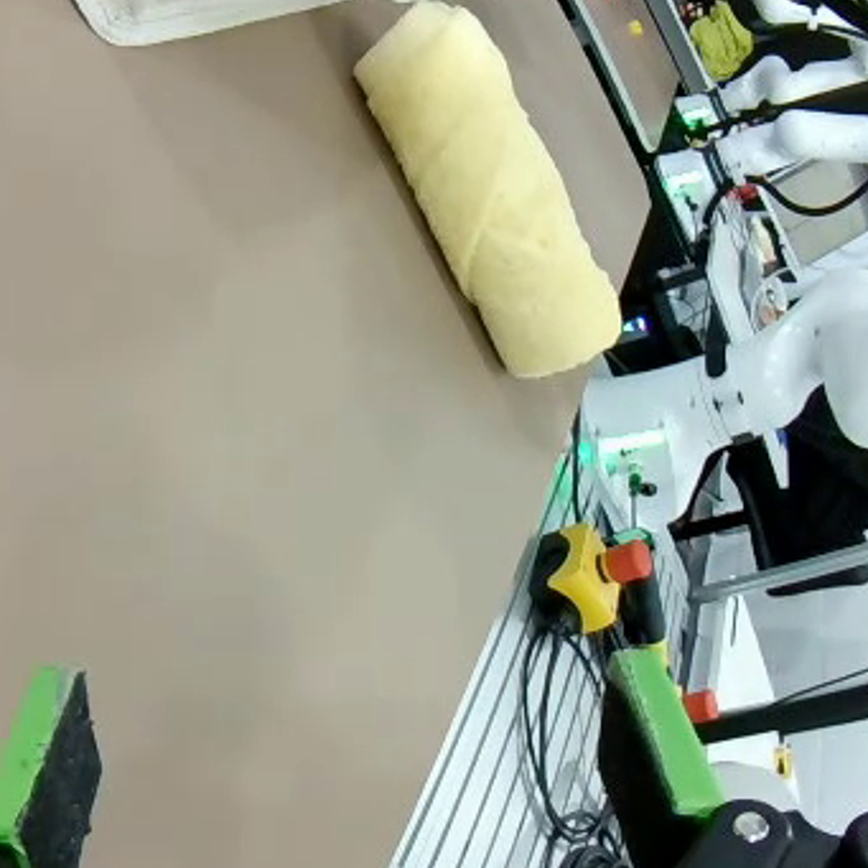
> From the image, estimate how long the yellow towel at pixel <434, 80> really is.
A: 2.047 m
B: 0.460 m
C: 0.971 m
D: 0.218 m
D
